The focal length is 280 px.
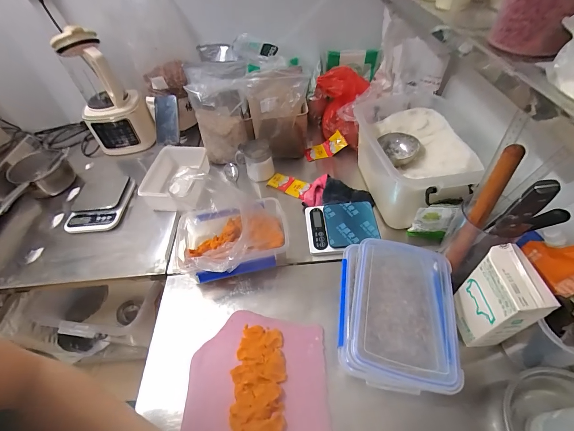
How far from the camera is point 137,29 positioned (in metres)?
0.813

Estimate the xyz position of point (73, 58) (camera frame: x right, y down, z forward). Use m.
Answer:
(-0.635, -0.465, 0.831)

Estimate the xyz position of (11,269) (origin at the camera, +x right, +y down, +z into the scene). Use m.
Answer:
(-0.702, 0.136, 0.712)

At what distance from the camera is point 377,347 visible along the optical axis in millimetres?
494

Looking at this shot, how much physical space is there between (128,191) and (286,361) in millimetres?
671

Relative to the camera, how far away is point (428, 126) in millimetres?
763

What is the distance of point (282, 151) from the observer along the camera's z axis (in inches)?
35.93

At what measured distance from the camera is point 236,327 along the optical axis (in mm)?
583

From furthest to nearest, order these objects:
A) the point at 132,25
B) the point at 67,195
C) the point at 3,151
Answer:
the point at 3,151 → the point at 67,195 → the point at 132,25

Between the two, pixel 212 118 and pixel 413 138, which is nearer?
pixel 413 138

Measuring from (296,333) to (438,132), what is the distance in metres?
0.626

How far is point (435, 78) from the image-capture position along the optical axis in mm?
767

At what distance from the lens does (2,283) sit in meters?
0.690

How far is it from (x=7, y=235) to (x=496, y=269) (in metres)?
1.192

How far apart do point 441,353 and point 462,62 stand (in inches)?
28.61

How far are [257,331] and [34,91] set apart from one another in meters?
1.226

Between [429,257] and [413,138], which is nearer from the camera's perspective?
[429,257]

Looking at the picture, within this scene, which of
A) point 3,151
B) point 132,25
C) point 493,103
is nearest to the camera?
point 493,103

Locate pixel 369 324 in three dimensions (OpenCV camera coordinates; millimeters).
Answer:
(153, 202, 517)

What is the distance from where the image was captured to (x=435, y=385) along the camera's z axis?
42.7 cm

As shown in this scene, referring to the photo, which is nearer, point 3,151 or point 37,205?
point 37,205

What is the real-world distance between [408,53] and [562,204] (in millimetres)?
551

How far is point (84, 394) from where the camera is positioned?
34.6cm
